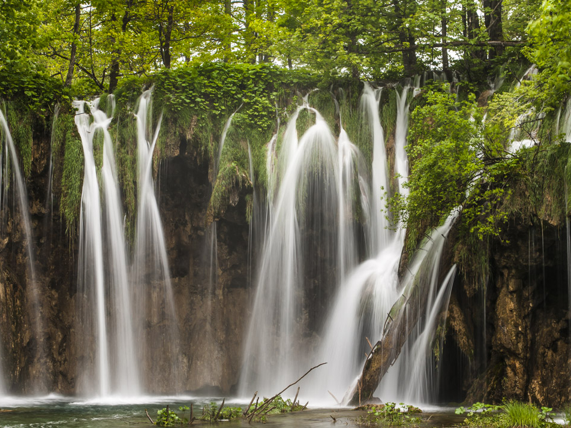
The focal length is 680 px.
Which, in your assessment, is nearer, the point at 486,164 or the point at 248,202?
the point at 486,164

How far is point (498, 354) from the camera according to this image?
1374 cm

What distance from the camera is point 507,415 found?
10.8 metres

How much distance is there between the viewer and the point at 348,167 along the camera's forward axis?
19628mm

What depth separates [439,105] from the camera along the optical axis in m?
14.0

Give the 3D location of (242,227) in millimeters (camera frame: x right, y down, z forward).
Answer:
(-1305, 409, 20581)

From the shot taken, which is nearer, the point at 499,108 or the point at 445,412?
the point at 445,412

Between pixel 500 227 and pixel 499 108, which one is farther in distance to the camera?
pixel 499 108

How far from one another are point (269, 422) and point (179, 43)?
57.8ft

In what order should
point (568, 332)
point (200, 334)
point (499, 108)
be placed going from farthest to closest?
point (200, 334), point (499, 108), point (568, 332)

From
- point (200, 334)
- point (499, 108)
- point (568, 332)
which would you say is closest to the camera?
point (568, 332)

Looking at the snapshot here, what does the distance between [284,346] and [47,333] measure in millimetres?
6714

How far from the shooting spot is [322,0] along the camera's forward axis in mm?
22890

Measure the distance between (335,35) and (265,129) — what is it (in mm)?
3895

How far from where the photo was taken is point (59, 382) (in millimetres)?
19065

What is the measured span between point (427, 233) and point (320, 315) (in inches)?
216

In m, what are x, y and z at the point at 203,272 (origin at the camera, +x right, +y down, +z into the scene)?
(-2.52, 1.79, 20.70)

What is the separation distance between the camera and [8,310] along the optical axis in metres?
18.3

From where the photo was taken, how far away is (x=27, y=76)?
67.1 feet

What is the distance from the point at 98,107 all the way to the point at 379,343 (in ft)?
39.6

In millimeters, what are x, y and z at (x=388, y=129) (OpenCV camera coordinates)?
(3098, -2527, 20338)

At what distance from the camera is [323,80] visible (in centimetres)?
2174

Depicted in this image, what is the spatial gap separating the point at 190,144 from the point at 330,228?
5072mm
